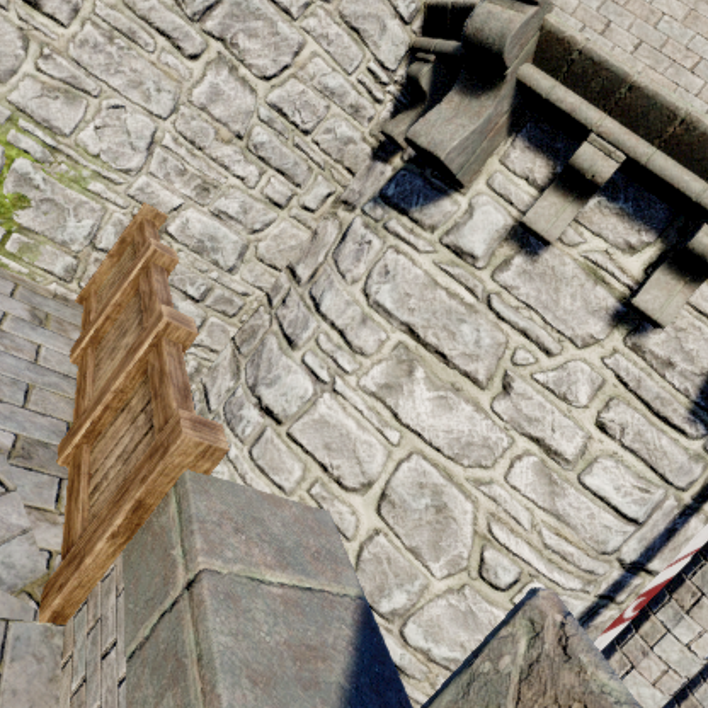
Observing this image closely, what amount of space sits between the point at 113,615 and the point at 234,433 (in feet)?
9.76

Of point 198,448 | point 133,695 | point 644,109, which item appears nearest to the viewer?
point 133,695

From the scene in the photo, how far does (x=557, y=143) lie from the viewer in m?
4.38

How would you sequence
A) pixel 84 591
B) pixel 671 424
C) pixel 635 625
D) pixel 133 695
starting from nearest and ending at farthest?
1. pixel 133 695
2. pixel 84 591
3. pixel 671 424
4. pixel 635 625

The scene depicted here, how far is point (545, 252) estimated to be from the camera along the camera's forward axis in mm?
4509

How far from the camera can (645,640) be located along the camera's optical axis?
18.5 ft

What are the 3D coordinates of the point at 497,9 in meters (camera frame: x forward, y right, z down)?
(3.86, 1.11, -2.66)

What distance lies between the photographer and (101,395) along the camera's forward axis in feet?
11.8

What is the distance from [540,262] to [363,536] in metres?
2.90

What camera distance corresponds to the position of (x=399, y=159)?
5281 mm

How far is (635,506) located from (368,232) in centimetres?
333

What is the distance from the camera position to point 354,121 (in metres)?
5.45

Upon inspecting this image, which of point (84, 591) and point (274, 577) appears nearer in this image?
point (274, 577)

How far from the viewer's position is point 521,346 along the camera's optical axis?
4648 millimetres

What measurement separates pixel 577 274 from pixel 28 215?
4880 mm

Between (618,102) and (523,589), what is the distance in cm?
408

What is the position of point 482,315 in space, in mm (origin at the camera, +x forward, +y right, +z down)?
(4695, 1113, -359)

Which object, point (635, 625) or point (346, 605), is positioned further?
point (635, 625)

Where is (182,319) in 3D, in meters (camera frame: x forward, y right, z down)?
(3.55, -1.11, -0.25)

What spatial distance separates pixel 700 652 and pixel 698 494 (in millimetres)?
1552

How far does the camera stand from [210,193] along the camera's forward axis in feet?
17.5

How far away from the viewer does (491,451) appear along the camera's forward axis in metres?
4.82

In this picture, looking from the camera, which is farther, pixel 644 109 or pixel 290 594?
pixel 644 109
